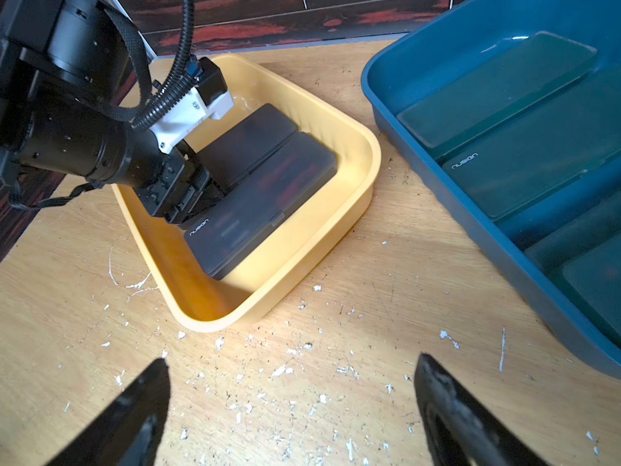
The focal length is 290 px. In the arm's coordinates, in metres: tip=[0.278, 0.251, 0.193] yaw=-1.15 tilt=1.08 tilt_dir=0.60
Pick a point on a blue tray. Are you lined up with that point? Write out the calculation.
Blue tray: pixel (613, 18)
Going straight down, the gripper lands at: (359, 398)
Error right in the image ≈ 0.290 m
Error up in the image ≈ 0.293 m
Image right, in the arm's axes = (cos(yaw), sin(yaw)) = (cos(-1.15), sin(-1.15)) = (0.408, -0.913)
Image up, in the arm's axes = (-sin(yaw), cos(yaw)) = (0.913, 0.408)
Move = error right × image right + error up × image up = 0.290 × (0.408, -0.913) + 0.293 × (0.913, 0.408) = (0.386, -0.145) m
Target = tip + move = (0.278, 0.251) + (0.386, -0.145) = (0.664, 0.106) m
Length of the move = √(0.386² + (-0.145)²) = 0.412 m
Lined up (within 0.02 m)? 0.412 ≥ 0.02, so no
